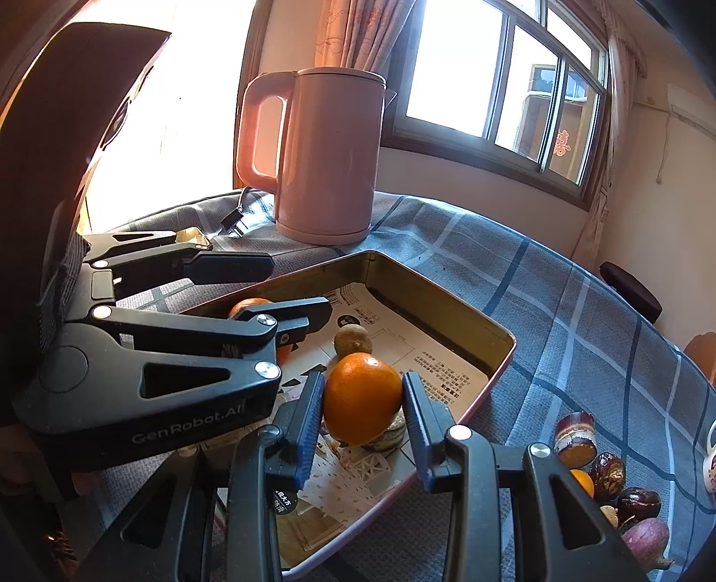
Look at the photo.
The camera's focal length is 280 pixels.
[request] Looking at the picture, what's the actual width of the orange at pixel (x=364, y=391)?
[reply] About 3.1 cm.
[request] Determine whether the orange at pixel (x=364, y=391) or the pink kettle at pixel (x=321, y=185) is closer to the camera.
[reply] The orange is in front.
[request] need distance the orange at pixel (x=364, y=391) to the pink kettle at pixel (x=321, y=185)
[reply] Somewhere around 27.7 cm.
